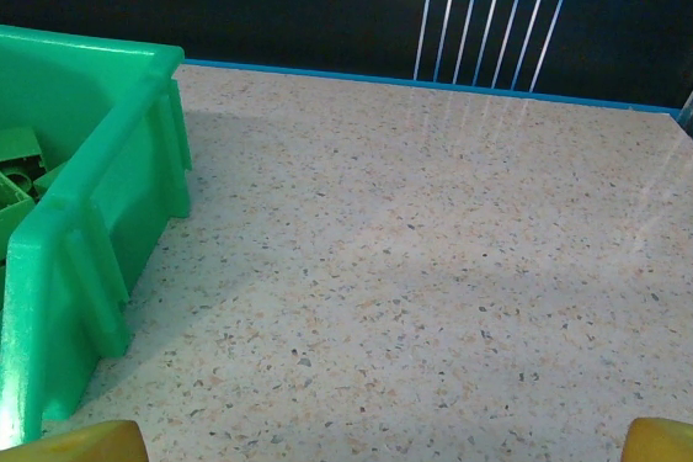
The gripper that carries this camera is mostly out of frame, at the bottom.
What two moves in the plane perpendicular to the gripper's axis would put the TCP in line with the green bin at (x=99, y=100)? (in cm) 14.0 cm to the left; 4.1 cm up
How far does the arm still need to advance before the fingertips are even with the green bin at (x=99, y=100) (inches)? around 7.1 in
